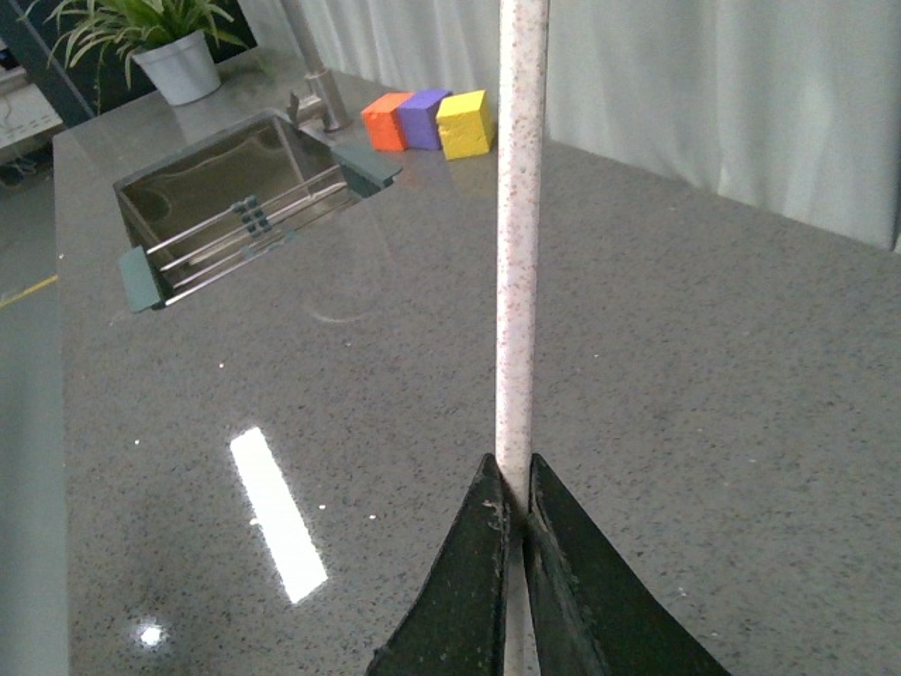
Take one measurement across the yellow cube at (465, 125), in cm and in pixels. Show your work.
Physical size ≈ 7.8 cm
Edge pixels: (460, 95), (471, 155)
Size in the image = √((471 − 460)² + (155 − 95)²) = 61 px
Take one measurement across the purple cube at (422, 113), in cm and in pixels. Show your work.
Physical size ≈ 7.5 cm
Edge pixels: (417, 147), (426, 91)
Size in the image = √((426 − 417)² + (147 − 91)²) = 57 px
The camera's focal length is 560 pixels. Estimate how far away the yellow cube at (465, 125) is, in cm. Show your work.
Distance = focal length × physical size ÷ size in the image = 560 × 7.8 ÷ 61 = 71.6 cm
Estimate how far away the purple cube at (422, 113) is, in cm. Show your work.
Distance = focal length × physical size ÷ size in the image = 560 × 7.5 ÷ 57 = 73.7 cm
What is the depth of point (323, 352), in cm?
52.9
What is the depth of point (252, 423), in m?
0.483
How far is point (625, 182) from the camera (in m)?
0.597
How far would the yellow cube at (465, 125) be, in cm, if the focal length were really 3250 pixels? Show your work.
Distance = focal length × physical size ÷ size in the image = 3250 × 7.8 ÷ 61 = 415.6 cm
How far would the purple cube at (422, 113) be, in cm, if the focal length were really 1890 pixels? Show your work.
Distance = focal length × physical size ÷ size in the image = 1890 × 7.5 ÷ 57 = 248.7 cm
